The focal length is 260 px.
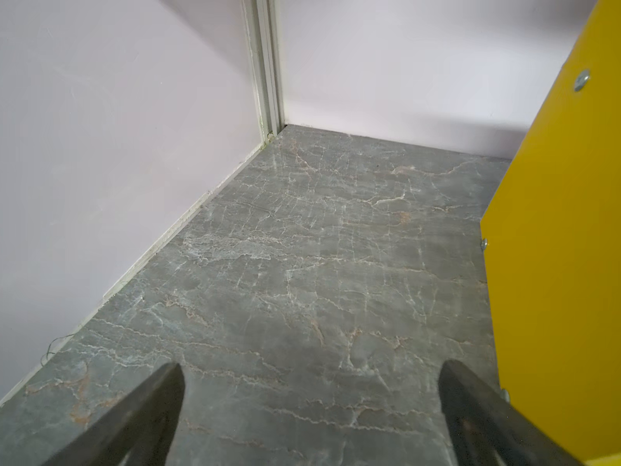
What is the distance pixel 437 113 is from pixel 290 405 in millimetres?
393

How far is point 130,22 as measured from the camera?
9.53 inches

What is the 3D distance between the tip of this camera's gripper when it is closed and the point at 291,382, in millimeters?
97

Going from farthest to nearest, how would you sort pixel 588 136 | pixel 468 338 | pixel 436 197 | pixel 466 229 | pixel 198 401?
pixel 436 197, pixel 466 229, pixel 468 338, pixel 198 401, pixel 588 136

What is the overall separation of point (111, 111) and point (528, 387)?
37.3 cm

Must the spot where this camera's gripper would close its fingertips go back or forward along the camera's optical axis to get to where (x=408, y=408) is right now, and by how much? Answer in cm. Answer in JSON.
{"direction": "forward", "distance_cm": 7.4}

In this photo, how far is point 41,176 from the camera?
208mm

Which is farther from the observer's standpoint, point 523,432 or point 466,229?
point 466,229

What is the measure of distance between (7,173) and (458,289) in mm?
361

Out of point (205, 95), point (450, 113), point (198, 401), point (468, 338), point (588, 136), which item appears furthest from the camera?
point (450, 113)

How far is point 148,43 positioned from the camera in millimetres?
262

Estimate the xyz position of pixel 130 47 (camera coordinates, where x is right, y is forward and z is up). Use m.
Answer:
(-0.175, 0.248, 0.168)

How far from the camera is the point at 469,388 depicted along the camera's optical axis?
80 millimetres

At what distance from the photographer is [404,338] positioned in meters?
0.198

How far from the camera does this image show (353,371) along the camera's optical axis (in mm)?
183

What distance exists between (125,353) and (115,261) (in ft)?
0.392

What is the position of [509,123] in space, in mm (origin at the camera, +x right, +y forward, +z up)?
(269, 358, 139)

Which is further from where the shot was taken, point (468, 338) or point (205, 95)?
point (205, 95)

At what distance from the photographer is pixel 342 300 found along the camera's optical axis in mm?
221

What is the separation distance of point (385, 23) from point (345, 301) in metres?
0.342

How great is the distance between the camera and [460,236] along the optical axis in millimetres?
266

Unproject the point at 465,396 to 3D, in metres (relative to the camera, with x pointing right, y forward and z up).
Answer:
(0.047, 0.081, -0.046)

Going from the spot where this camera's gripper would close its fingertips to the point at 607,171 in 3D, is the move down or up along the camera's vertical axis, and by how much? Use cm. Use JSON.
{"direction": "up", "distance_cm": 7.6}

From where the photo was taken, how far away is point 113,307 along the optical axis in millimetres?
223

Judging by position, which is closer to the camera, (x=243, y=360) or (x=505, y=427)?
(x=505, y=427)

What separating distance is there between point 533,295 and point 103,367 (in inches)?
11.44

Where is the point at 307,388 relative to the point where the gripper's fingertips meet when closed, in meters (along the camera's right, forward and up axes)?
(0.001, 0.083, -0.048)
